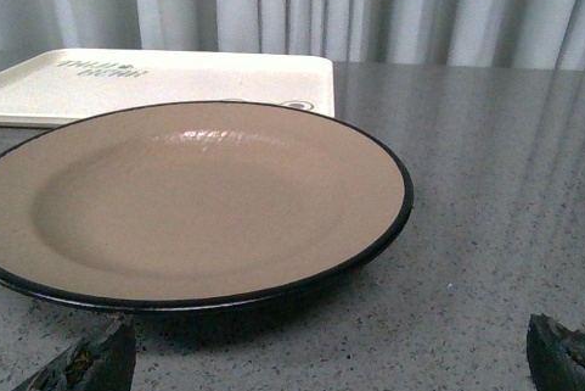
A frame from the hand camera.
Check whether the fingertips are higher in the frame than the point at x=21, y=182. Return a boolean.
False
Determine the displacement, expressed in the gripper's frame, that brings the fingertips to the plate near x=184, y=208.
0.066 metres left, 0.067 metres down and 0.173 metres forward
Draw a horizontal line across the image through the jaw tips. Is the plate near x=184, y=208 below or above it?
Above
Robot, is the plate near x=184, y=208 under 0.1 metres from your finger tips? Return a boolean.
False
